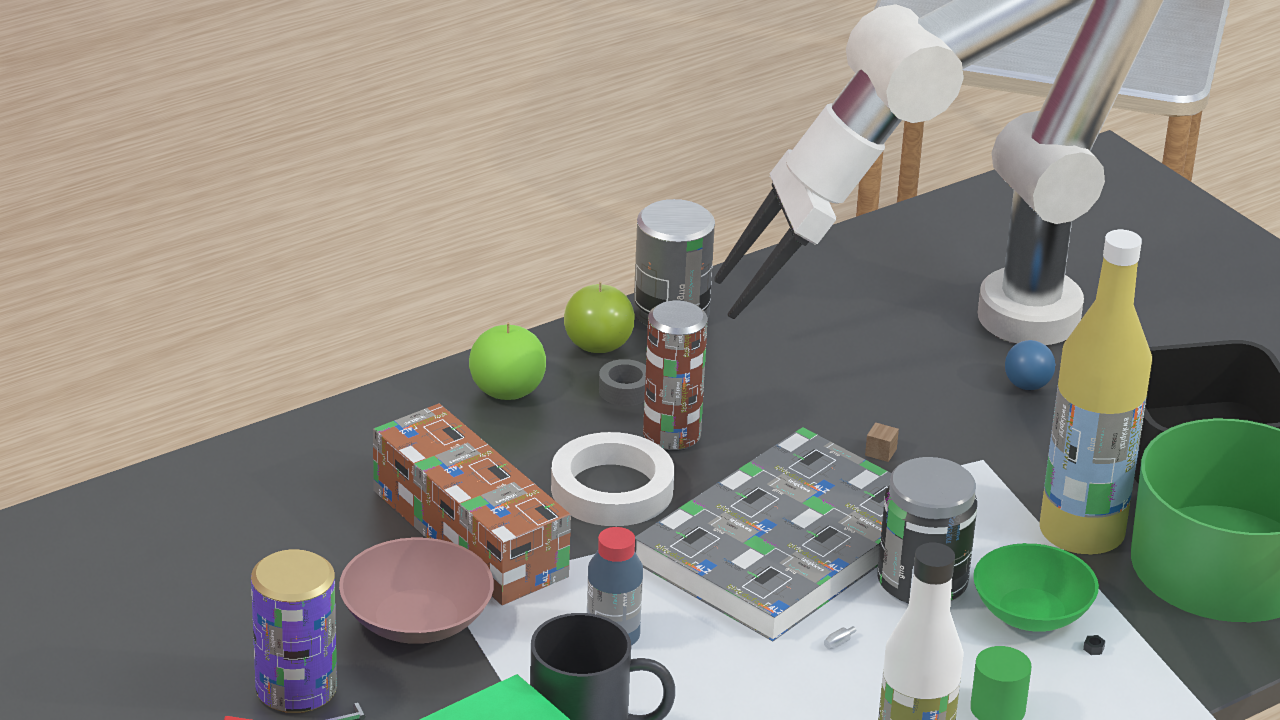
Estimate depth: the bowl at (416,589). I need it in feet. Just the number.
8.8
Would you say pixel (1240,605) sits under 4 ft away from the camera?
no
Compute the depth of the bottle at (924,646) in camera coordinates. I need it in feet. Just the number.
7.9
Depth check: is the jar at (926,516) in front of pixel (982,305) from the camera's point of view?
yes
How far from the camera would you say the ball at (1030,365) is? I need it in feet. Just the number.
9.7
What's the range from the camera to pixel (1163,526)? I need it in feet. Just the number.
8.8
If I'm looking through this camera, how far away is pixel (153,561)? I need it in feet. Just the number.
8.9
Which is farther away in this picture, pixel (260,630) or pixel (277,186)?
pixel (277,186)
